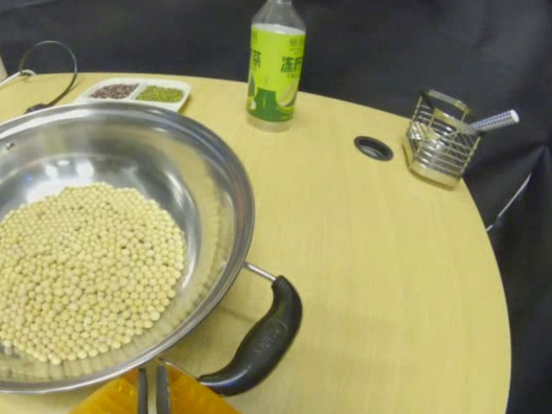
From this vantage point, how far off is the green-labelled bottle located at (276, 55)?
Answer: 0.354 metres
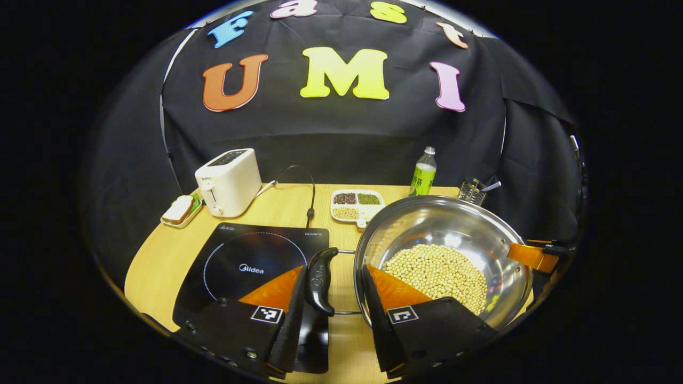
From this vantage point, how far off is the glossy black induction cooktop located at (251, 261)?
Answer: 0.238 metres
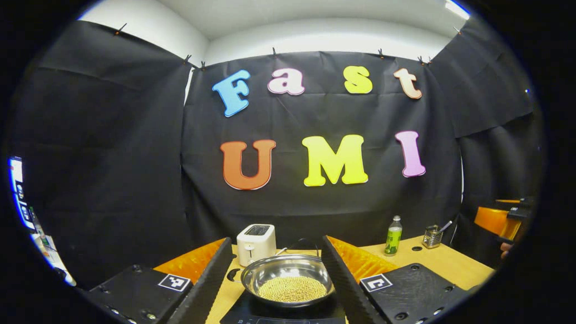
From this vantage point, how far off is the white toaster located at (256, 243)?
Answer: 0.544 metres
